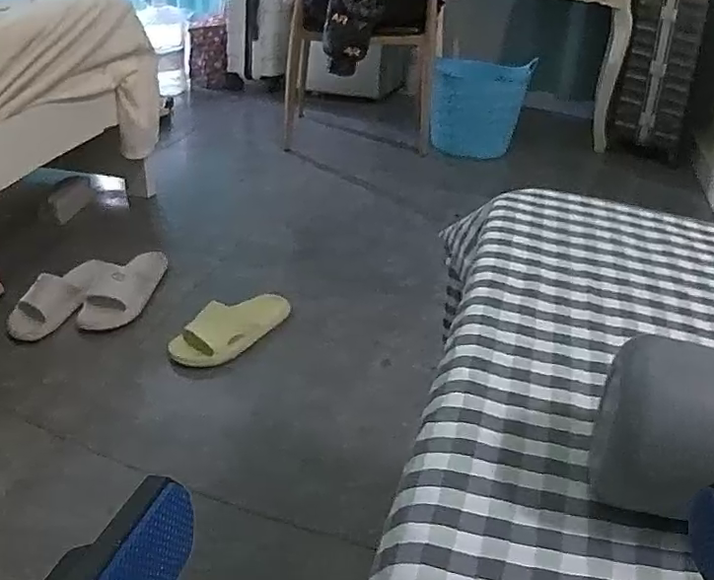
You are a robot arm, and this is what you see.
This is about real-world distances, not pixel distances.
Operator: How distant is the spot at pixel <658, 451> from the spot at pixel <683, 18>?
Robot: 218.3 cm.
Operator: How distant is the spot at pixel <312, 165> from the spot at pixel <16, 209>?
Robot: 91.3 cm.
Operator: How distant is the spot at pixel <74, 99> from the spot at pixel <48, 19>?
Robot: 20.2 cm.
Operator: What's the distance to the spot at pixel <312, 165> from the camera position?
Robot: 183.2 cm.
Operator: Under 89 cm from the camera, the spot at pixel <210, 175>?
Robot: No.
